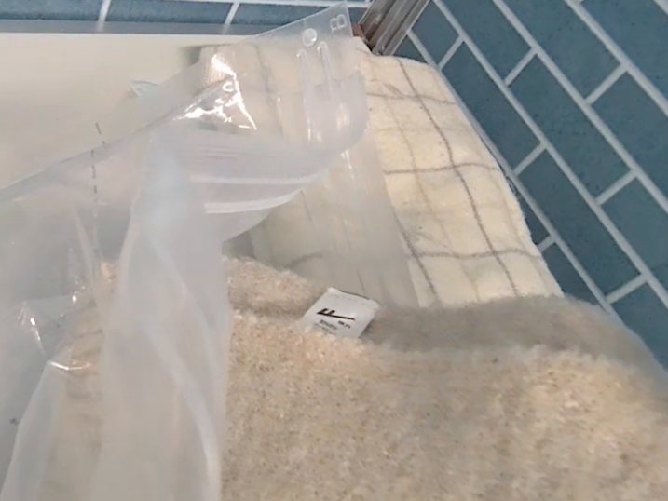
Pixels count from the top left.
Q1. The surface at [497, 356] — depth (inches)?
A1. 7.7in.

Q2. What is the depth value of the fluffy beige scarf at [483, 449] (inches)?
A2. 7.3in.

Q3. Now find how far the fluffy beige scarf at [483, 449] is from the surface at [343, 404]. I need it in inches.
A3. 1.5in.

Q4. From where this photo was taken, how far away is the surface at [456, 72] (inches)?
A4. 23.6in.

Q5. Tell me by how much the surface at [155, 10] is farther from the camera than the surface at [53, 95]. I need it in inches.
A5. 4.3in.

